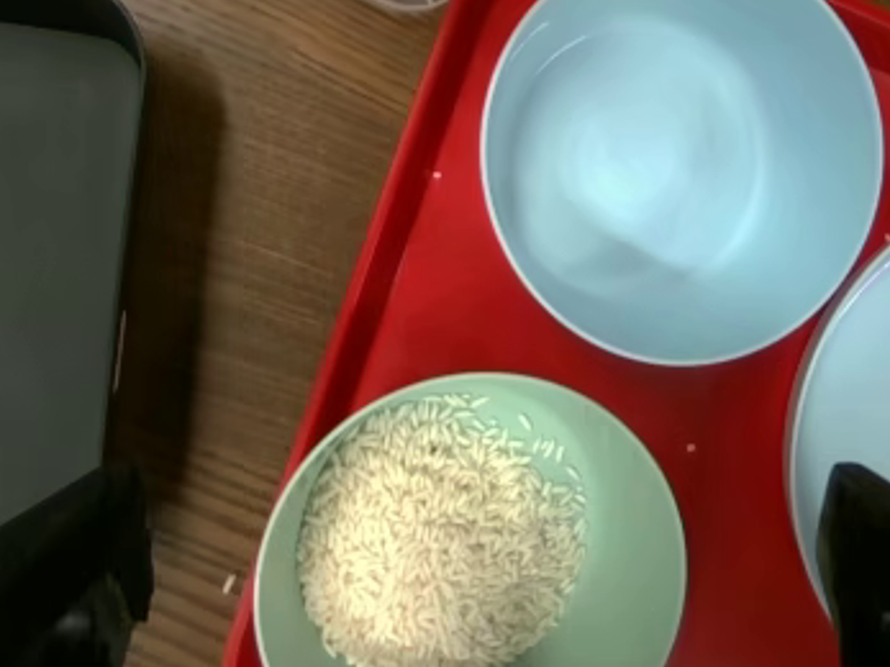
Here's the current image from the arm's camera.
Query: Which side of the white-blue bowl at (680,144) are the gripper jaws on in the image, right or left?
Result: Left
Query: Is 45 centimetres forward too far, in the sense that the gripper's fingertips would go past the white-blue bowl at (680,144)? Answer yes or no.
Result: Yes
